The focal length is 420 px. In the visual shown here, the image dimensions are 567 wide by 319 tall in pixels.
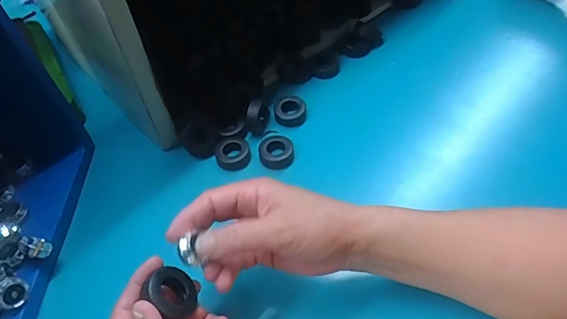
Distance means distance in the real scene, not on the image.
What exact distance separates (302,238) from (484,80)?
0.382 metres

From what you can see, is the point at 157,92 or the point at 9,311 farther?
the point at 157,92

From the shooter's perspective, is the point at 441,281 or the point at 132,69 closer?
the point at 441,281

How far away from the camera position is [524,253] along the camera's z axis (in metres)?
0.299

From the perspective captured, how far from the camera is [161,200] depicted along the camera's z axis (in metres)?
0.481

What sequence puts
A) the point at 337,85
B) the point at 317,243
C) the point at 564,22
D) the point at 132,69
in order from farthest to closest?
the point at 564,22 > the point at 337,85 > the point at 132,69 > the point at 317,243

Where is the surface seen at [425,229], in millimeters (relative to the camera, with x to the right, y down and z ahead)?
(102, 51, 305)

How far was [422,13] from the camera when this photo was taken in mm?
600

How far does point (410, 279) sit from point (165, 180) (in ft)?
0.945

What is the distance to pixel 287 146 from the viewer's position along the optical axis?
463mm

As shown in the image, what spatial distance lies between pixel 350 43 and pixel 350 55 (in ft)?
0.053

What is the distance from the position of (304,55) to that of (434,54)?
170 millimetres

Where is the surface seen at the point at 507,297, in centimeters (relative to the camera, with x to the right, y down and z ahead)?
(16.0, 9.9, 30.3)

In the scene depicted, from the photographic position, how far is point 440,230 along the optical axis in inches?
12.12

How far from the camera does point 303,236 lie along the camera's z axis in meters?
0.283

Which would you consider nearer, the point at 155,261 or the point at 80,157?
the point at 155,261

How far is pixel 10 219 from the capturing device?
403 mm

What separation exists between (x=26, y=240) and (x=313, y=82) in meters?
0.362

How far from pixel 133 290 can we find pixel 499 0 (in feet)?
2.002

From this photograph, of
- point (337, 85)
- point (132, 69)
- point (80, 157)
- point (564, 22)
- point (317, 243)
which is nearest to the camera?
point (317, 243)

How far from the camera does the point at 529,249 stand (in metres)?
0.298

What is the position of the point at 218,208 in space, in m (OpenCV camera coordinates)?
(-0.048, 0.036, 0.311)

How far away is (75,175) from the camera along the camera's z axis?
0.455 m
